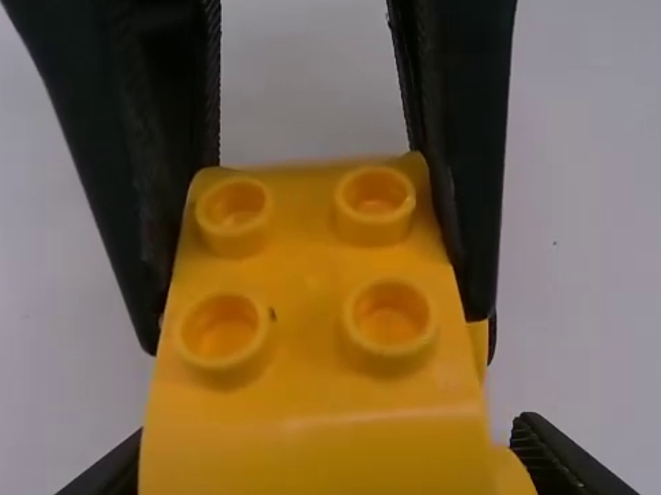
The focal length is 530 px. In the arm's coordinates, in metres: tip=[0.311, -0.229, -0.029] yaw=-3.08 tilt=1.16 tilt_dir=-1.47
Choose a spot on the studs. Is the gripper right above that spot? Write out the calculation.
Studs: at (386, 316)
Going straight down, the gripper lands at: (343, 448)
Error right in the image ≈ 0.009 m
Error up in the image ≈ -0.003 m
Image right, in the arm's axes = (cos(yaw), sin(yaw)) = (cos(-3.08), sin(-3.08)) = (-0.998, -0.062)
Image up, in the arm's axes = (-sin(yaw), cos(yaw)) = (0.062, -0.998)
Move = error right · image right + error up · image up = 0.009 · (-0.998, -0.062) + (-0.003) · (0.062, -0.998) = (-0.009, 0.002) m
New position = tip + move = (0.311, -0.229) + (-0.009, 0.002) = (0.302, -0.227) m
Distance to move = √((-0.009)² + 0.002²) = 0.009 m
Lined up (within 0.02 m)? 0.009 < 0.02, so yes
